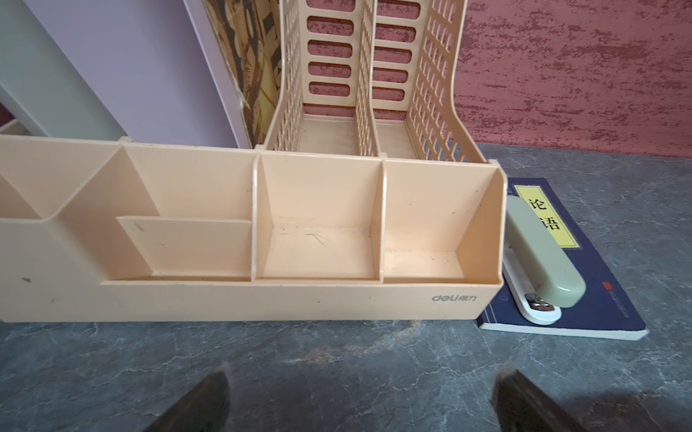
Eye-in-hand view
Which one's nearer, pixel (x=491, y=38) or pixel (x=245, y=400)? pixel (x=245, y=400)
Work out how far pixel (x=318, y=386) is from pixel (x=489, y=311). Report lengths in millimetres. 137
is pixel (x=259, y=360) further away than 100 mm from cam Yes
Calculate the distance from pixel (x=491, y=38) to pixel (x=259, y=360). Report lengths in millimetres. 441
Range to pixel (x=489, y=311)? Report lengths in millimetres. 208
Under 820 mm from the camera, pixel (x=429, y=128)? Yes
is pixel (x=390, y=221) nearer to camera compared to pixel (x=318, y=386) No
